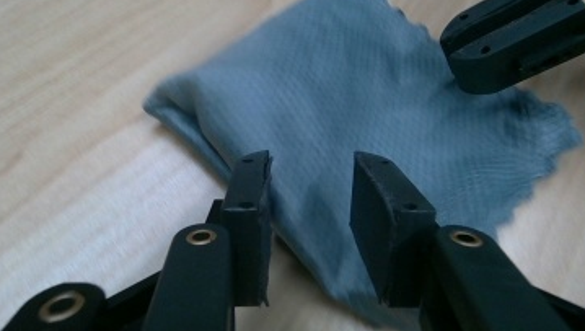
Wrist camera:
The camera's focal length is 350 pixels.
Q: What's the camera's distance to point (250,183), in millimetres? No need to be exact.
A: 82 mm, roughly.
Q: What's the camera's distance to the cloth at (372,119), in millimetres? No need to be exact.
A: Approximately 135 mm.
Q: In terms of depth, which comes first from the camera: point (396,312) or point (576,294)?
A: The nearer one is point (396,312).
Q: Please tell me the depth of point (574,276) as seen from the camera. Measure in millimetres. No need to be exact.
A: About 129 mm from the camera.
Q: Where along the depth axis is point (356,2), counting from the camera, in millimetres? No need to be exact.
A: 165 mm.
